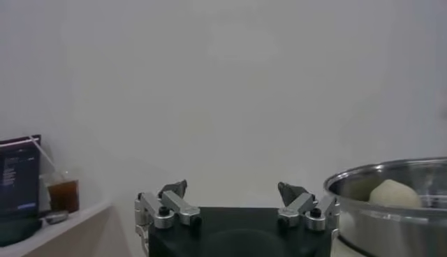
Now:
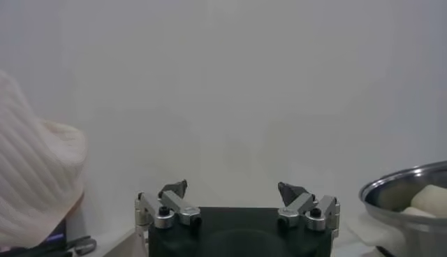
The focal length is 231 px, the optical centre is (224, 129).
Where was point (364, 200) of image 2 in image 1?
[328, 189]
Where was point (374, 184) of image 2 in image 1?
[339, 176]
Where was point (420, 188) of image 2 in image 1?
[380, 181]
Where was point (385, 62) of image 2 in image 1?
[367, 62]
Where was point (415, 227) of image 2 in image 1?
[364, 213]
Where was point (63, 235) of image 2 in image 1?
[35, 204]
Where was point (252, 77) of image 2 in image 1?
[238, 63]
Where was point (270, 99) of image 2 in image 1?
[254, 87]
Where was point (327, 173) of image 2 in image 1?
[301, 163]
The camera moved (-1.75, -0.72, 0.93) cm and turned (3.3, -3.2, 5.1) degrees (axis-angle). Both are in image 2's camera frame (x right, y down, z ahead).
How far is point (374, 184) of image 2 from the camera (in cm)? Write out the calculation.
Same point in image 1: (339, 176)
Lens distortion: small
With the camera's turn undone = (339, 176) rotated by (-3.3, 3.2, -5.1) degrees = (362, 180)
Disparity in x = 362 - 374 = -12 px
Pixels from centre = 362 - 224 = 138 px
Depth = (focal length * move right - pixels from centre * move ahead) / disparity = (231 * (-1.75) - 138 * 0.93) / (-12) = (-404.25 - 128.34) / (-12) = -532.59 / (-12) = 44.4 cm
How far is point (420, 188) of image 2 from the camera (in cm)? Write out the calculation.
Same point in image 1: (380, 181)
Lens distortion: small
With the camera's turn undone = (380, 181) rotated by (-3.3, 3.2, -5.1) degrees = (407, 182)
Disparity in x = 407 - 420 = -13 px
Pixels from centre = 407 - 224 = 183 px
Depth = (focal length * move right - pixels from centre * move ahead) / disparity = (231 * (-1.75) - 183 * 0.93) / (-13) = (-404.25 - 170.19) / (-13) = -574.44 / (-13) = 44.2 cm
